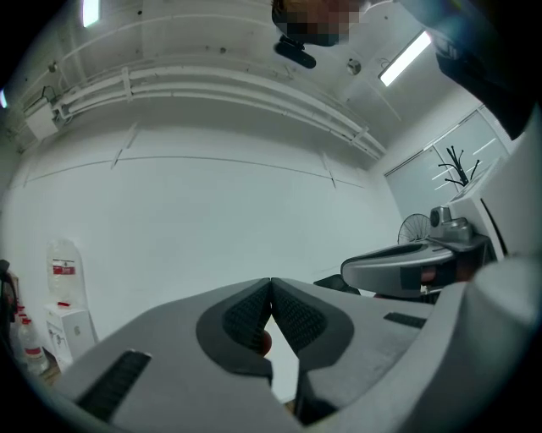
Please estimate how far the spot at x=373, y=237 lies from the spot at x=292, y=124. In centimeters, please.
Just about 227.0 centimeters.

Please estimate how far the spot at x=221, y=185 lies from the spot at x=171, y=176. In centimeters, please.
Just about 47.1 centimeters.

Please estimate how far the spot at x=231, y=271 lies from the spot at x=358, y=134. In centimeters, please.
Just about 248.7 centimeters.

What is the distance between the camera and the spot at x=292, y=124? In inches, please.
The spot at x=292, y=124 sits about 77.9 inches away.

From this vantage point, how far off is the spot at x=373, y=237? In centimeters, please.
I'd estimate 154.6 centimeters.

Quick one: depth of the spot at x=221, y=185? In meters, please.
Estimated at 1.074 meters.

